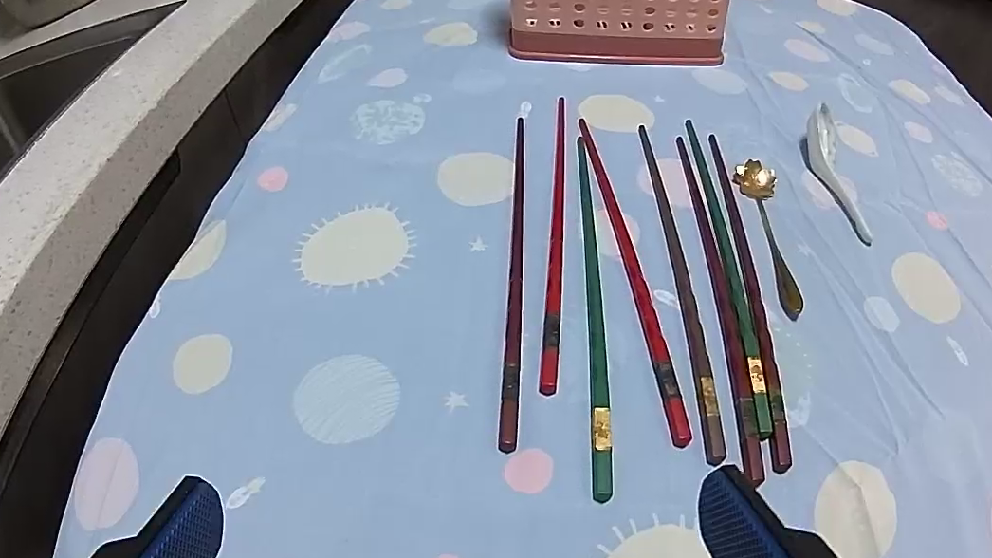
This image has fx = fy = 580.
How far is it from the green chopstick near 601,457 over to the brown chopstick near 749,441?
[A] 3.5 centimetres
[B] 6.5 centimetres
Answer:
[B]
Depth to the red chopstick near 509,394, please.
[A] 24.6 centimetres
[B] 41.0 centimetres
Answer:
[A]
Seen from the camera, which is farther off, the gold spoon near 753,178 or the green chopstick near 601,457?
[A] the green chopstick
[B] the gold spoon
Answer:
[B]
